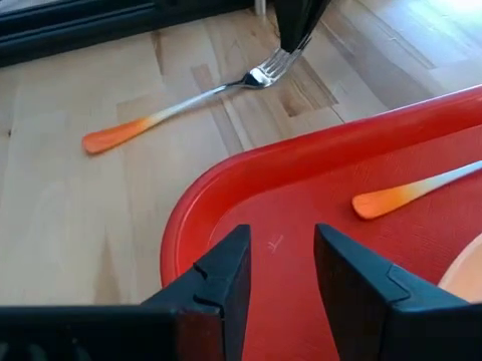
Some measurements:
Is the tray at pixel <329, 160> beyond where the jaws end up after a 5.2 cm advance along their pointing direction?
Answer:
yes
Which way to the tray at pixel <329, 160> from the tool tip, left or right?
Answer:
right
